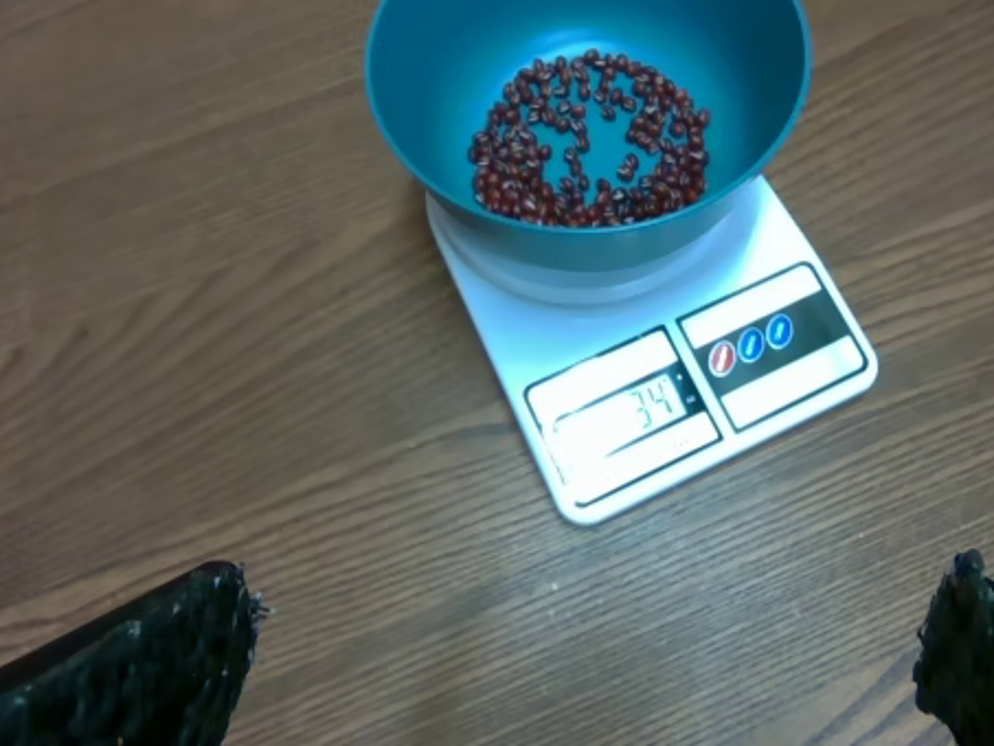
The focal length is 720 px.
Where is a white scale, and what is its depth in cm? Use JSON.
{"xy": [670, 358], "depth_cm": 30.5}
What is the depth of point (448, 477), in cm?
30.8
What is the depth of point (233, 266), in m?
0.351
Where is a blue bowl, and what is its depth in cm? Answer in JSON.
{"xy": [698, 14], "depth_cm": 31.8}
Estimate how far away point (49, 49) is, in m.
0.409
